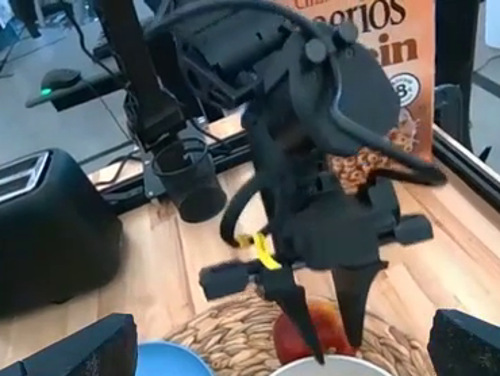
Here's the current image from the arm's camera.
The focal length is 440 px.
<question>What's the move from fingertips to the round woven straw placemat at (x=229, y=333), per gripper axis? [mm]</question>
<answer>left 31 mm, down 215 mm, forward 342 mm</answer>
<question>how much further does the gripper need to advance to be level with the bowl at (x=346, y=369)
[mm]</question>
<answer>211 mm</answer>
<question>Which horizontal and vertical shift centers the end effector on the red apple? [mm]</question>
<answer>right 30 mm, down 169 mm</answer>
<question>how much do i slide the jaws over and up or down so they're lined up on the bowl
[mm]</question>
<answer>right 73 mm, down 169 mm</answer>
